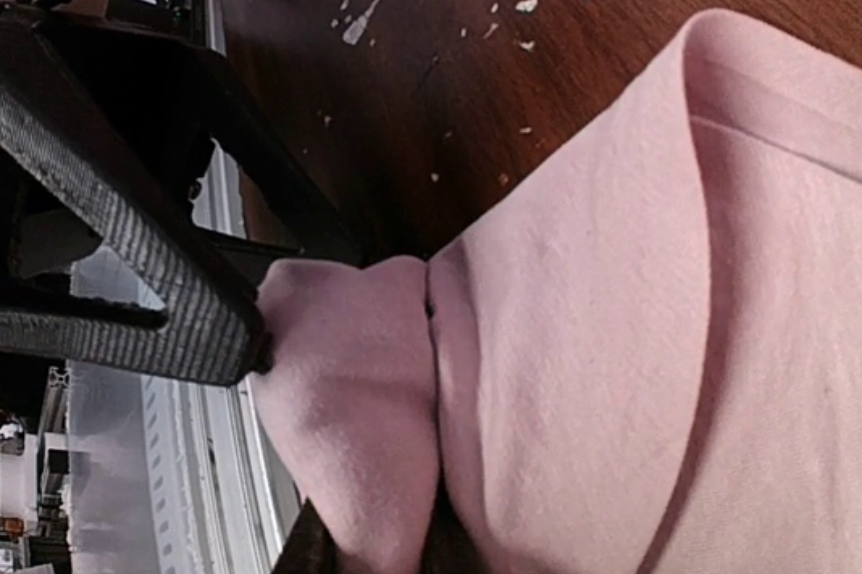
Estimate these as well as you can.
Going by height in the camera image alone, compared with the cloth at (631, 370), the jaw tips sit lower.
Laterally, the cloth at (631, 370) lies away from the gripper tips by 1.3 in right.
